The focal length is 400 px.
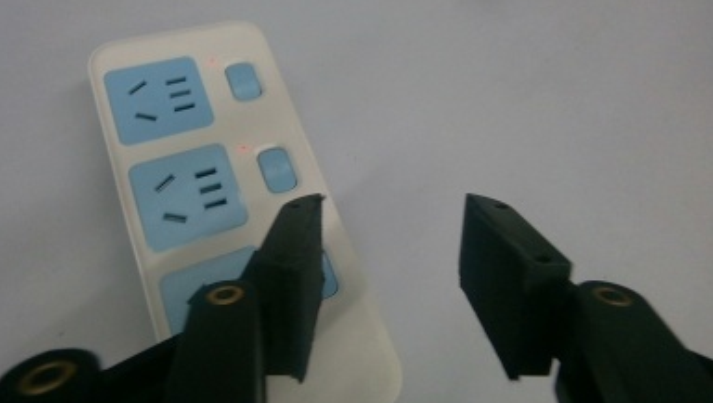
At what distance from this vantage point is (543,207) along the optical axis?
207 millimetres

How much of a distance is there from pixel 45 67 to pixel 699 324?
33.6 cm

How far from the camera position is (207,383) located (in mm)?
53

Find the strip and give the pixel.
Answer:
(194, 164)

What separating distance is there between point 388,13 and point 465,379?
0.194m

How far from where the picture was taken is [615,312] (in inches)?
2.55

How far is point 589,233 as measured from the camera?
0.208 m

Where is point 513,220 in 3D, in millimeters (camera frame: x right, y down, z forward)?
(34, 4, 87)

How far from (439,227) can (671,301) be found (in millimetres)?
127

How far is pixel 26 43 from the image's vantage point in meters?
0.182

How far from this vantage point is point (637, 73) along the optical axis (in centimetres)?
25.5

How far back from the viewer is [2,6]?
0.186 meters

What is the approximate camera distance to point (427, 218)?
192 millimetres

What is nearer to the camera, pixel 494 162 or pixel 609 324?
pixel 609 324

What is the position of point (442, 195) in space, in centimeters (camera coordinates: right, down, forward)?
(4.2, -0.3, 19.8)

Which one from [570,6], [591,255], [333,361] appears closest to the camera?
[333,361]

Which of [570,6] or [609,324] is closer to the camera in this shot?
[609,324]

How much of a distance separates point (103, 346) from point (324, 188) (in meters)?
0.100
